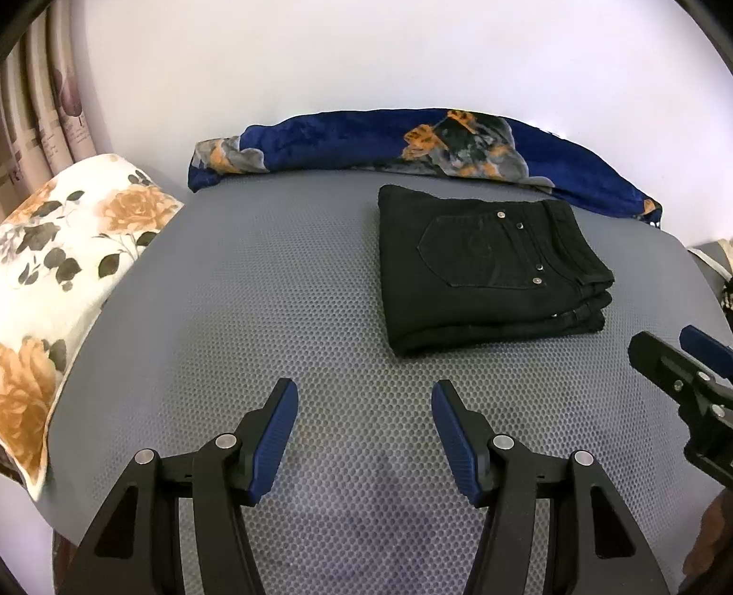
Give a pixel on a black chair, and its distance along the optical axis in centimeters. I can't find the black chair in this picture.
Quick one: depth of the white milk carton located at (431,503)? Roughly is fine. I don't see any white milk carton in this image.
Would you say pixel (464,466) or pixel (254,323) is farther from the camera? pixel (254,323)
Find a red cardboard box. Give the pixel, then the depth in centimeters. The camera can't see the red cardboard box from here.
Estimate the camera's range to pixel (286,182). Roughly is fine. 48 centimetres
